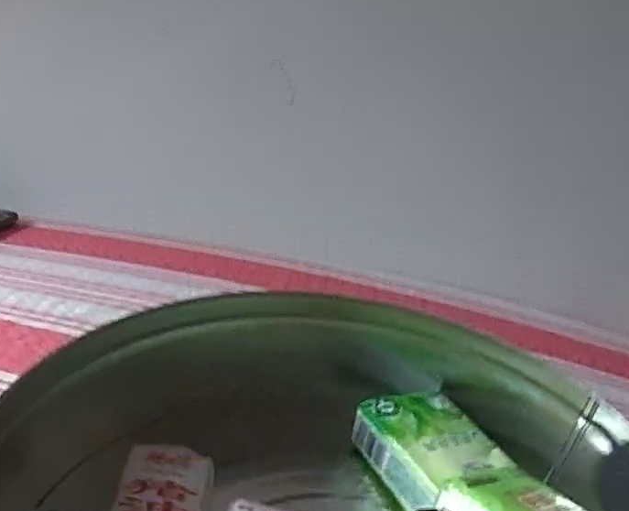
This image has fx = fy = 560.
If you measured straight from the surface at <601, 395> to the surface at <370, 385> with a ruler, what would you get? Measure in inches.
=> 8.7 inches
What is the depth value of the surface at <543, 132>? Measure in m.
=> 0.443 metres
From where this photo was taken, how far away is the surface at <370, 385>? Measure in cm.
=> 26.8 centimetres
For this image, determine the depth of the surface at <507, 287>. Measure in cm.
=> 49.4 centimetres
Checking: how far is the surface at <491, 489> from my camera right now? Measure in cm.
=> 20.4 centimetres
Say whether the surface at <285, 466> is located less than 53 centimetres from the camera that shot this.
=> yes
